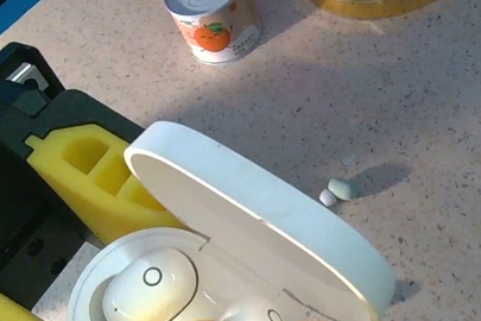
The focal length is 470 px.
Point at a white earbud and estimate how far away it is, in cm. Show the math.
Location: (154, 288)
Endpoints: (128, 266), (170, 319)
Span in pixels = √((170 − 128)² + (319 − 266)²) = 68 px
Actual span ≈ 1.5 cm
Distance from the camera = focal length × actual span / span in pixels = 470 × 1.5 / 68 = 10.4 cm
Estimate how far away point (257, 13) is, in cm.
42.7
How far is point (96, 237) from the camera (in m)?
0.152
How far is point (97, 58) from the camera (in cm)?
49.1
